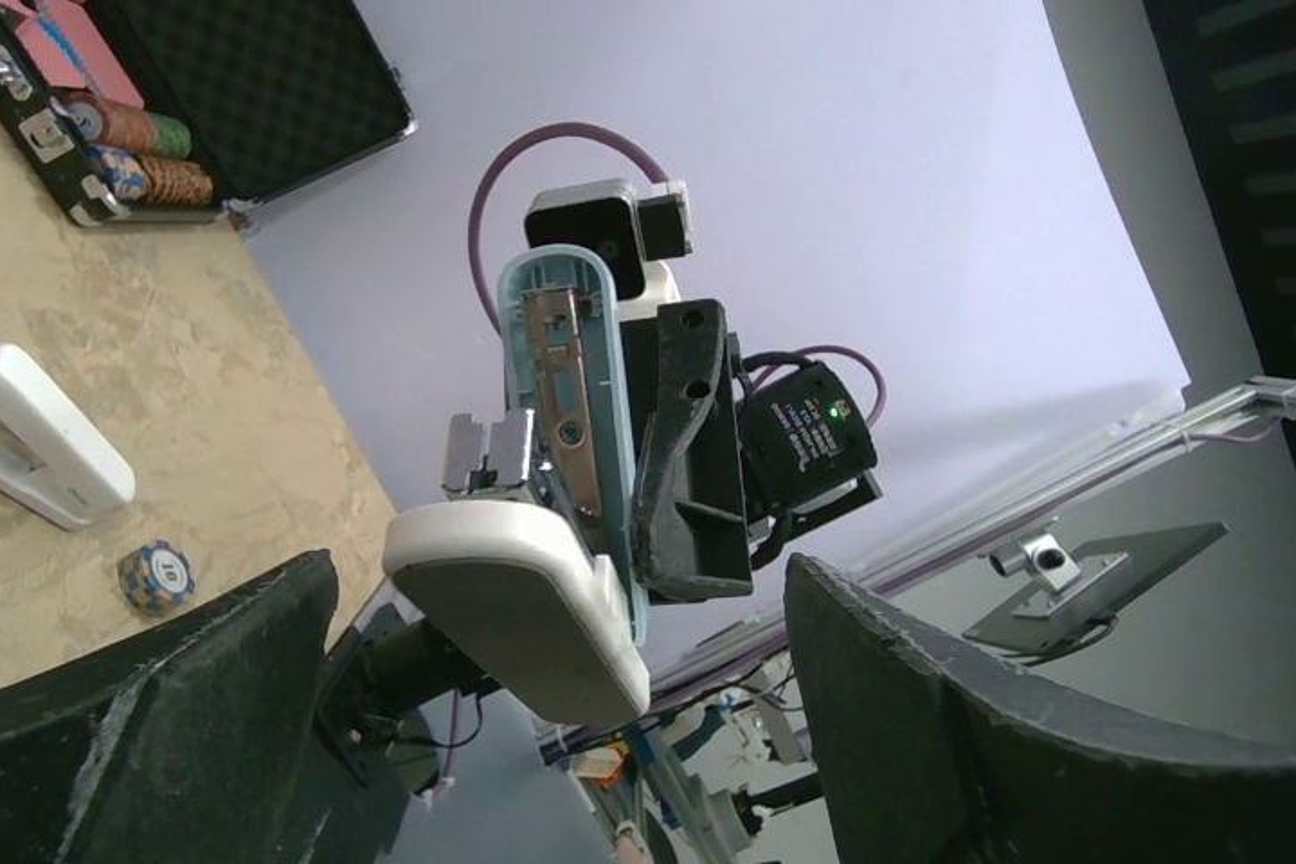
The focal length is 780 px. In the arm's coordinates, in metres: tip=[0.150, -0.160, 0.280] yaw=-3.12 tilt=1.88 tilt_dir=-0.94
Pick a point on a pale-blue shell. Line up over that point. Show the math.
Pale-blue shell: pixel (519, 344)
Where the gripper would land: left of the picture
Gap right in the picture ≈ -0.041 m (measured parallel to the ground, though from here the point appears right of the landing spot)
Gap up in the picture ≈ 0.045 m
Picture right, in the arm's axes = (cos(yaw), sin(yaw)) = (cos(-3.12), sin(-3.12)) = (-1.000, -0.022)
Picture up, in the arm's axes = (-sin(yaw), cos(yaw)) = (0.022, -1.000)
Move = gap right × picture right + gap up × picture up = -0.041 × (-1.000, -0.022) + 0.045 × (0.022, -1.000) = (0.042, -0.044) m
Goal = tip + move = (0.150, -0.160) + (0.042, -0.044) = (0.192, -0.204) m
Distance to move = √(0.042² + (-0.044)²) = 0.061 m
Lined up before the move (within 0.02 m)? 0.061 ≥ 0.02, so no
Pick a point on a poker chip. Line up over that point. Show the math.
Poker chip: pixel (157, 573)
Where the gripper would land: left of the picture
Gap right in the picture ≈ -0.026 m (measured parallel to the ground, though from here the point appears right of the landing spot)
Gap up in the picture ≈ 0.276 m
Picture right, in the arm's axes = (cos(yaw), sin(yaw)) = (cos(-3.12), sin(-3.12)) = (-1.000, -0.022)
Picture up, in the arm's axes = (-sin(yaw), cos(yaw)) = (0.022, -1.000)
Move = gap right × picture right + gap up × picture up = -0.026 × (-1.000, -0.022) + 0.276 × (0.022, -1.000) = (0.032, -0.275) m
Goal = tip + move = (0.150, -0.160) + (0.032, -0.275) = (0.182, -0.435) m
Distance to move = √(0.032² + (-0.275)²) = 0.277 m
Lined up before the move (within 0.02 m)? 0.277 ≥ 0.02, so no
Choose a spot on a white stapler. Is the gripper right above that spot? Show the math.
White stapler: pixel (8, 434)
Where the gripper would land: left of the picture
Gap right in the picture ≈ -0.119 m (measured parallel to the ground, though from here the point appears right of the landing spot)
Gap up in the picture ≈ 0.221 m
Picture right, in the arm's axes = (cos(yaw), sin(yaw)) = (cos(-3.12), sin(-3.12)) = (-1.000, -0.022)
Picture up, in the arm's axes = (-sin(yaw), cos(yaw)) = (0.022, -1.000)
Move = gap right × picture right + gap up × picture up = -0.119 × (-1.000, -0.022) + 0.221 × (0.022, -1.000) = (0.124, -0.218) m
Goal = tip + move = (0.150, -0.160) + (0.124, -0.218) = (0.274, -0.378) m
Distance to move = √(0.124² + (-0.218)²) = 0.251 m
Lined up (within 0.02 m)? 0.251 ≥ 0.02, so no
